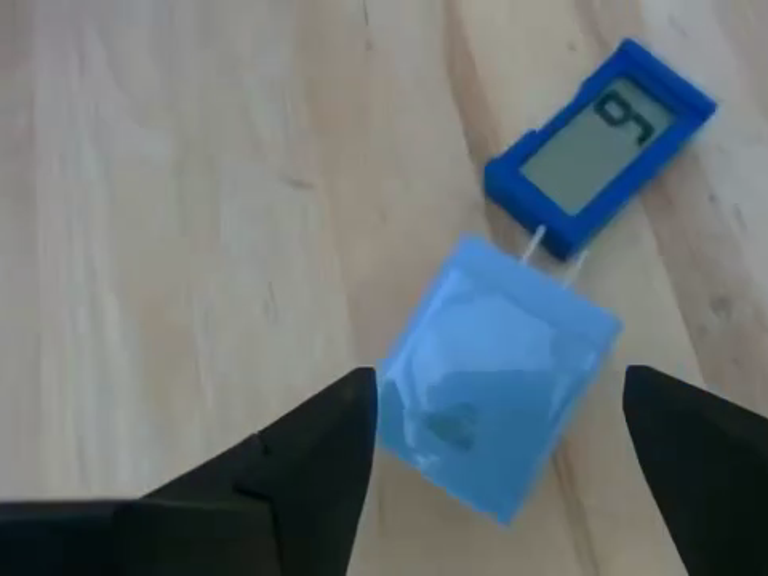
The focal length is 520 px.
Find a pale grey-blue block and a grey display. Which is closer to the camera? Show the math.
Pale grey-blue block: at (485, 376), depth: about 11.9 cm
Grey display: at (599, 144), depth: about 15.0 cm
Depths: 11.9 < 15.0
Closer: pale grey-blue block
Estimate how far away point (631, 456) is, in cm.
14.1
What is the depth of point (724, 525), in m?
0.074
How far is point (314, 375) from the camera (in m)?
0.149
